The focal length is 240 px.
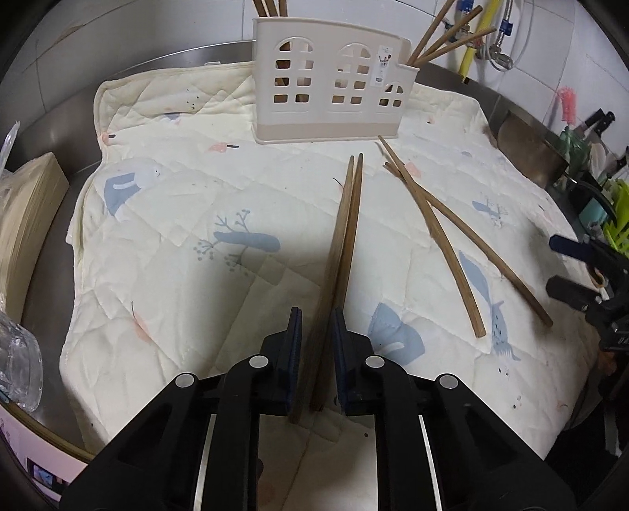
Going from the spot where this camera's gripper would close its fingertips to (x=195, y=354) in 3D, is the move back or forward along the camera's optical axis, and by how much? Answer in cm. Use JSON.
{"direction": "back", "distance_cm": 1.8}

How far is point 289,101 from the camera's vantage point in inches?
8.30

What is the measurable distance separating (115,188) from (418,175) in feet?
1.029

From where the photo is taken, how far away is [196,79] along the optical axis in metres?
0.207

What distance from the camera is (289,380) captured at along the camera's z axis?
73mm

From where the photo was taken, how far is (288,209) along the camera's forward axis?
0.606 feet

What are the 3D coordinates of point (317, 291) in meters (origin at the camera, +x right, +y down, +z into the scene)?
(0.000, 0.022, 0.146)

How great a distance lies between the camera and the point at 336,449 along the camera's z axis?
0.092 meters

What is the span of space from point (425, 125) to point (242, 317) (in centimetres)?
41.5

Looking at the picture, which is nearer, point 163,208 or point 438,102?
point 163,208

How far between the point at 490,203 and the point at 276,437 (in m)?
0.310

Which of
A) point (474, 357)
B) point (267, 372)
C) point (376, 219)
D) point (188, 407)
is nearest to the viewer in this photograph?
point (188, 407)

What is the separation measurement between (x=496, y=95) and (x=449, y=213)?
55.4 cm

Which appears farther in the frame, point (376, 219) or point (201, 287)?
point (376, 219)

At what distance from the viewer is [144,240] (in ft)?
0.492

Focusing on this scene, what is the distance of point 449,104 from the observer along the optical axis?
0.378m

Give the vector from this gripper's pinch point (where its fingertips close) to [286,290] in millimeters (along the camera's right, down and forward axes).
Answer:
(-18, -13, 13)

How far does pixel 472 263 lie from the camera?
17.3 cm

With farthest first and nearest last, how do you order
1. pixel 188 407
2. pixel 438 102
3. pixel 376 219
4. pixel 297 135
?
pixel 438 102, pixel 297 135, pixel 376 219, pixel 188 407

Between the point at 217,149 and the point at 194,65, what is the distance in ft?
0.436

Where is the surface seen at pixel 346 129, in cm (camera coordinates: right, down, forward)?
(3.5, -14.6, 25.5)

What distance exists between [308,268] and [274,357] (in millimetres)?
78

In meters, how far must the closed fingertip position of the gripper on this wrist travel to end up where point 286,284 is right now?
0.029

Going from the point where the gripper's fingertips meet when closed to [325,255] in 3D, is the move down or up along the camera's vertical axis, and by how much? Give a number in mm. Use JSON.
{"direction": "up", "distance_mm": 34}

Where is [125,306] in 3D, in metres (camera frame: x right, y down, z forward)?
(-0.125, 0.034, 0.119)

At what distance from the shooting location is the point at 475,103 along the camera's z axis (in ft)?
1.299
